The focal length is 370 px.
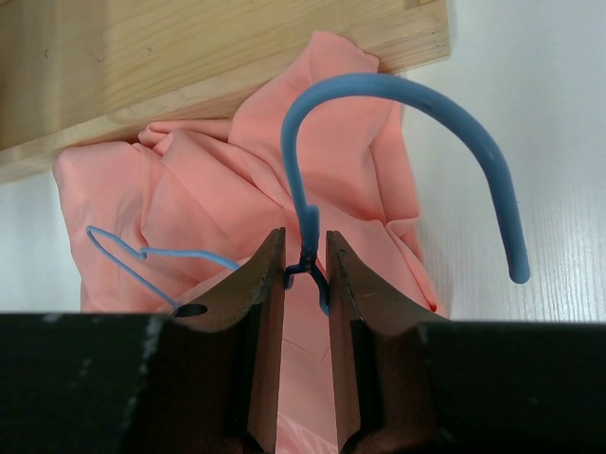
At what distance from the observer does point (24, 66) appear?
1.534 feet

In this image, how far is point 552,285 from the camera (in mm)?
251

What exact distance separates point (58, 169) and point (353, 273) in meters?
0.393

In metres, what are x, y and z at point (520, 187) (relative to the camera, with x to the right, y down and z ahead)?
(0.149, -0.029, 0.257)

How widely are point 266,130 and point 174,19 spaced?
7.21 inches

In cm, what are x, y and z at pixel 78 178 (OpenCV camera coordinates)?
(-22.4, -4.9, 35.8)

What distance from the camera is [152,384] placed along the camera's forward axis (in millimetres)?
34

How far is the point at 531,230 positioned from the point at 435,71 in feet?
0.444

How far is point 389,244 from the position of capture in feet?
0.849

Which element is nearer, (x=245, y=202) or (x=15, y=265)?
(x=245, y=202)

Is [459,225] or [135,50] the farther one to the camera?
[135,50]

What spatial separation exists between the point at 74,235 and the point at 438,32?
384 millimetres

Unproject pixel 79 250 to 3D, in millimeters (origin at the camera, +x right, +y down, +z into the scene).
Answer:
(-238, 22, 382)

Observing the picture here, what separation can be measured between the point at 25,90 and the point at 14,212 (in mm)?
158

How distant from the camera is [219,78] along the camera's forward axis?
0.289m

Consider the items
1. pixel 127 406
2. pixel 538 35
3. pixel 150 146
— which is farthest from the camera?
pixel 150 146

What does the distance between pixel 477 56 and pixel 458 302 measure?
0.592 feet

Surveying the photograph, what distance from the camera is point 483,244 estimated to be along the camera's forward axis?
0.267 metres

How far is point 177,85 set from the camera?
0.367 metres

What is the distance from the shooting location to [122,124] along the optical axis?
33.2cm

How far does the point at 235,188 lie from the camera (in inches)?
11.42

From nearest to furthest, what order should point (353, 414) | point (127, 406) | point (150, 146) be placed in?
point (127, 406) < point (353, 414) < point (150, 146)
